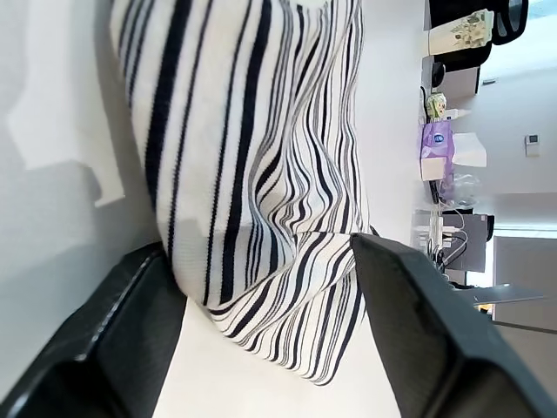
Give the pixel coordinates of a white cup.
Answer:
(458, 24)

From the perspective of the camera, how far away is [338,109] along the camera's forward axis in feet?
0.559

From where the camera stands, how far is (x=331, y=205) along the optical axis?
6.38 inches

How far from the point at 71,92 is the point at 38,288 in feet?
0.171

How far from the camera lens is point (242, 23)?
0.222 feet

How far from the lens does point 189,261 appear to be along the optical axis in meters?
0.076

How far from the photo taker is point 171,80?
2.52 inches

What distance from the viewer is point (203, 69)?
0.218ft

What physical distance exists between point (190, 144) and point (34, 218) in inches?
1.70

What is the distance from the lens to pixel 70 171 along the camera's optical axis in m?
0.071

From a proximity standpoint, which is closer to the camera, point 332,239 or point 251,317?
point 251,317

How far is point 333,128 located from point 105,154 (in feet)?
0.430

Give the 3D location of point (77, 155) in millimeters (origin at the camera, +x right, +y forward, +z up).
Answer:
(-54, 72, 19)

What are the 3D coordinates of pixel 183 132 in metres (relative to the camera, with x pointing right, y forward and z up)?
(-0.024, 0.067, 0.023)

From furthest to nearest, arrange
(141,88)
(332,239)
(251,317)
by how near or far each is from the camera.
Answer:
(332,239), (251,317), (141,88)

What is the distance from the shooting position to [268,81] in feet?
0.257

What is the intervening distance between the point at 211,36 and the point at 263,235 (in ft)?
0.181

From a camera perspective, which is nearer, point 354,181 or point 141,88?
point 141,88
